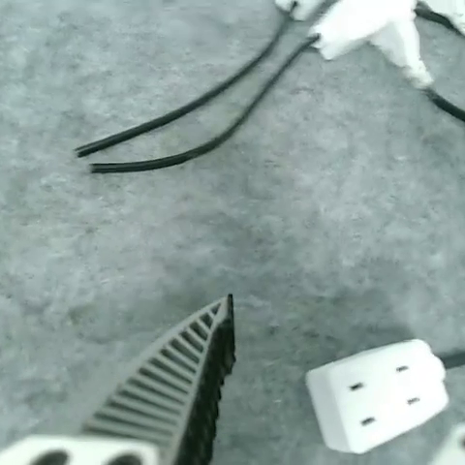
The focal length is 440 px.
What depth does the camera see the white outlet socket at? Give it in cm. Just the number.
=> 15.8
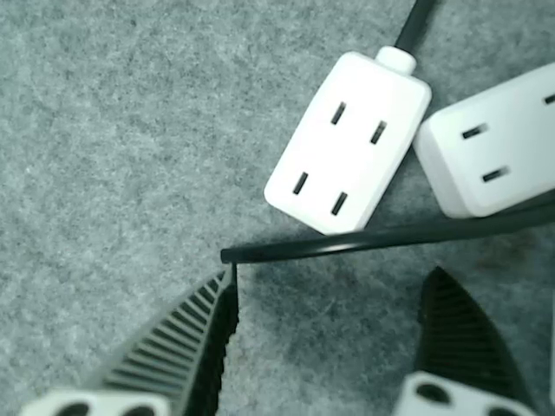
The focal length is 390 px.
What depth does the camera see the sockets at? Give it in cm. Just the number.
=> 10.6
